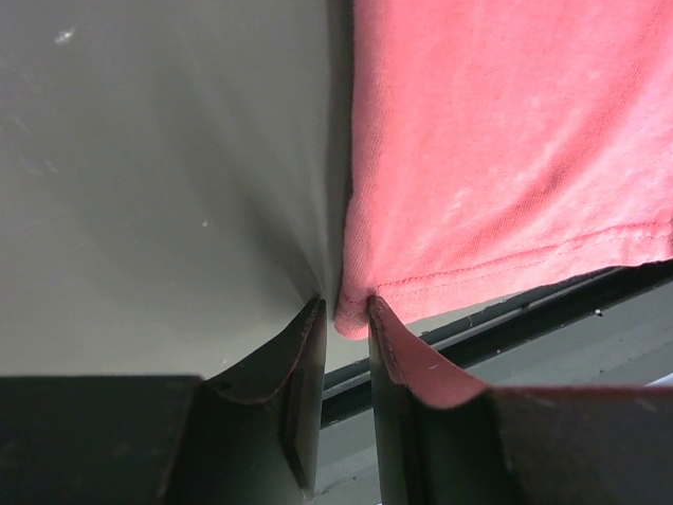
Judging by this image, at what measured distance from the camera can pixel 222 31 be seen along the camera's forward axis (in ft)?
0.291

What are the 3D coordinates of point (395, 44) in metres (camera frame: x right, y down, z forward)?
(0.014, -0.049, 0.096)

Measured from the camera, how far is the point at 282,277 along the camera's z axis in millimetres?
138

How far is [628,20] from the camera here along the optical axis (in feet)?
0.370

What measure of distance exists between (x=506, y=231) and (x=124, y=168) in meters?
0.127

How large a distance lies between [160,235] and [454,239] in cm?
9.8

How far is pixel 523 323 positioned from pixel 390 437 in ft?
0.536

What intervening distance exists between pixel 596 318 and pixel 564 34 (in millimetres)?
164

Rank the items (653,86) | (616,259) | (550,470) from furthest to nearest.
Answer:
(616,259), (653,86), (550,470)

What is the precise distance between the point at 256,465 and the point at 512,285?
152 mm

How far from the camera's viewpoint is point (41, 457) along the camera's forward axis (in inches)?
1.21

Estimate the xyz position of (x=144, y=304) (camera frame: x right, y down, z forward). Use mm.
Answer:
(-59, 16, 128)

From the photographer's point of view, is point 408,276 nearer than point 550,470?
No

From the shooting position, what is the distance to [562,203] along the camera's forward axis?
155mm

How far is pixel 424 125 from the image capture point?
0.371 ft

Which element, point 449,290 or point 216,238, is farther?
point 449,290

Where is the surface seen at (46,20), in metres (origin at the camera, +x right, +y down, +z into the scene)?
(-0.055, -0.044, 0.079)

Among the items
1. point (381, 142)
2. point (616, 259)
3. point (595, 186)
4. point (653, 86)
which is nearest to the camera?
point (381, 142)

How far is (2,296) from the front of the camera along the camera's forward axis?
112 millimetres

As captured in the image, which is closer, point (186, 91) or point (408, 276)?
point (186, 91)

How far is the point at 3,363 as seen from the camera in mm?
126

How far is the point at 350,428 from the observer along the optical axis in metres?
0.213

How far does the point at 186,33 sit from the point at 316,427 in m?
0.100
